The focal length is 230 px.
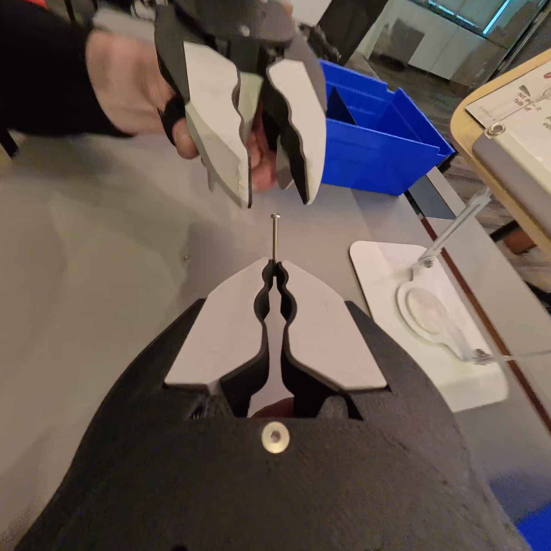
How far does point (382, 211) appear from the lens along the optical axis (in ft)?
1.334

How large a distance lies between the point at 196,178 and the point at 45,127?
15.4cm

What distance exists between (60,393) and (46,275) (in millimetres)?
103

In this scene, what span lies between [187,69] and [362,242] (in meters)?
0.291

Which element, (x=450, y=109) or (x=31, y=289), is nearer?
(x=31, y=289)

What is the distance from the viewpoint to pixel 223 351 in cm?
7.4

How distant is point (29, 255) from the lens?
0.206 metres

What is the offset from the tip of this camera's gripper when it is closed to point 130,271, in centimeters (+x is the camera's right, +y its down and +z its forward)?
(-14.2, 0.3, 8.1)

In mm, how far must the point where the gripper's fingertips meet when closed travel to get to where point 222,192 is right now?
215

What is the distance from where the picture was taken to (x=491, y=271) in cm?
41.1

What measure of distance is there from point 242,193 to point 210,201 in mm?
209

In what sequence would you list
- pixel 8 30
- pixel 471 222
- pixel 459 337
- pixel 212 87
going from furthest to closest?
pixel 471 222 → pixel 459 337 → pixel 8 30 → pixel 212 87

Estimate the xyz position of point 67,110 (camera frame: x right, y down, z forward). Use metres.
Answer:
(-0.203, -0.161, 0.226)

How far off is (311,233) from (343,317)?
25.3cm

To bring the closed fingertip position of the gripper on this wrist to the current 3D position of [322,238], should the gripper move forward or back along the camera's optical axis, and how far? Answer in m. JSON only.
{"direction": "forward", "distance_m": 0.183}

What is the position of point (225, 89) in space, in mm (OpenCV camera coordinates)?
(-26, -97, 120)

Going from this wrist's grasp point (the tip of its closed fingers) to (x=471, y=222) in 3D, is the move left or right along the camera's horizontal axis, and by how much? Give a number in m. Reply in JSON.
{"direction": "right", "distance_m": 0.411}

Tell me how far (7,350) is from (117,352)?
70mm

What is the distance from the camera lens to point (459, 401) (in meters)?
0.256

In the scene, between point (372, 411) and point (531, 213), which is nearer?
point (372, 411)

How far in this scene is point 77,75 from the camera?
8.09 inches

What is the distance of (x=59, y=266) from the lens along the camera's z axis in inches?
8.22

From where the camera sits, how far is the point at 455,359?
283 millimetres

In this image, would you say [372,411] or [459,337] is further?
[459,337]

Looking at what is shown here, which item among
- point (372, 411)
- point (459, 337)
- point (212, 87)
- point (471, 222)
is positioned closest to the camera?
point (372, 411)

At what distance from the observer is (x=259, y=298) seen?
0.320ft

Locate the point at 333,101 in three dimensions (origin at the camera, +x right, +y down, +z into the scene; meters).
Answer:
(0.110, -0.327, 0.434)
